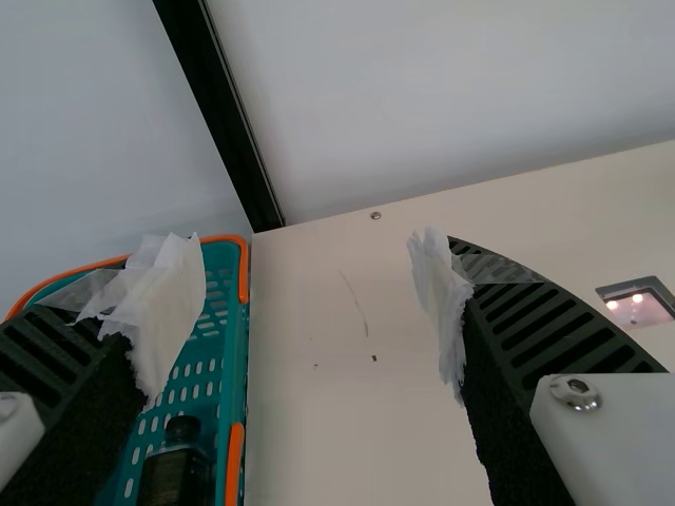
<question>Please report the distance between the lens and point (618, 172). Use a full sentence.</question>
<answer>The estimated depth of point (618, 172) from the camera is 20.9 inches.</answer>
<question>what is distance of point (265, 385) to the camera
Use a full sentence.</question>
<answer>The z-distance from the camera to point (265, 385) is 16.2 inches.</answer>
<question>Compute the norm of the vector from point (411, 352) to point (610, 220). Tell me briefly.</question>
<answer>Straight-line distance, point (411, 352) to point (610, 220): 11.4 inches.</answer>
